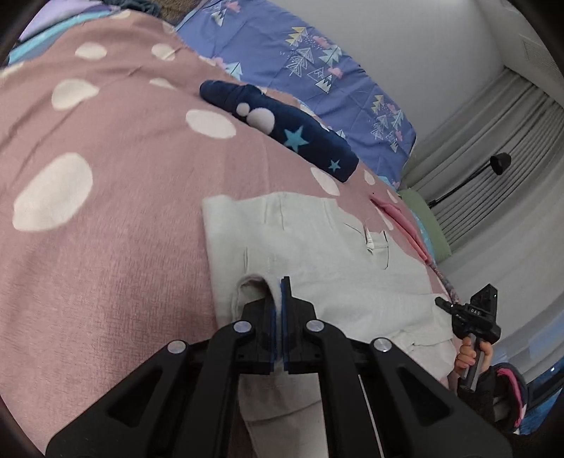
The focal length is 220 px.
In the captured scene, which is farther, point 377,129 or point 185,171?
point 377,129

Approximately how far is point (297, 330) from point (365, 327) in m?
0.118

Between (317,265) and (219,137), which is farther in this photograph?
(219,137)

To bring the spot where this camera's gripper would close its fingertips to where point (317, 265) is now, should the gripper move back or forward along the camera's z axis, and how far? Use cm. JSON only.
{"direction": "forward", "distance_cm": 5.6}

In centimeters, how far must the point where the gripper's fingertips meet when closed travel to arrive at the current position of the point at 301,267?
4.6

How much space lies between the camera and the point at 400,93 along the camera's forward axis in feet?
3.678

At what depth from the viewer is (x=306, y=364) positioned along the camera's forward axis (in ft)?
0.217

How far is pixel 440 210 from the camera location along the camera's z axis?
1.216 m

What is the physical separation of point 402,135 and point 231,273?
146.3 centimetres

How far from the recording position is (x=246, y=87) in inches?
15.12

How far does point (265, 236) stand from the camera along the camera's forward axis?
0.169m

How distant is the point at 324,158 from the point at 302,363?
1.351ft

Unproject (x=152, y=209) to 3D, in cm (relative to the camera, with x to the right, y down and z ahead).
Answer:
(-8.2, -1.3, 12.3)

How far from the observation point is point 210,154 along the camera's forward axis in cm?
19.4

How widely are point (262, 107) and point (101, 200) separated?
37.5cm

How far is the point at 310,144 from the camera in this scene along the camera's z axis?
41.2 cm

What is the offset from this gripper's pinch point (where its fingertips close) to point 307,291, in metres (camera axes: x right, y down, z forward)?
(0.021, 0.011, 0.026)

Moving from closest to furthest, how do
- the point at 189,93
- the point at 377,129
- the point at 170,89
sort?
the point at 170,89 < the point at 189,93 < the point at 377,129

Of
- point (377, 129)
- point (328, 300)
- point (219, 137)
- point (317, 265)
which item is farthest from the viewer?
point (377, 129)

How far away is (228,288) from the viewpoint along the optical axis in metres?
0.119

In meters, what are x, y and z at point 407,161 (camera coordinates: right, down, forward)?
(0.888, -0.477, 1.266)

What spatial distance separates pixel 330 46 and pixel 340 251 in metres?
1.086

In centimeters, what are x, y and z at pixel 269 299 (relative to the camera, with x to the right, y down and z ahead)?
(-0.5, 3.4, 10.3)

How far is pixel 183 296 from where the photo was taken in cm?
10.4

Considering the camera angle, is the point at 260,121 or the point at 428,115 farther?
the point at 428,115

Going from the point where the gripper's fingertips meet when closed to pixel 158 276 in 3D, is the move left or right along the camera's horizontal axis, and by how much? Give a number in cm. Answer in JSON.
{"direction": "left", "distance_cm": 6.5}

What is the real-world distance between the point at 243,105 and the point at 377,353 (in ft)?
1.480
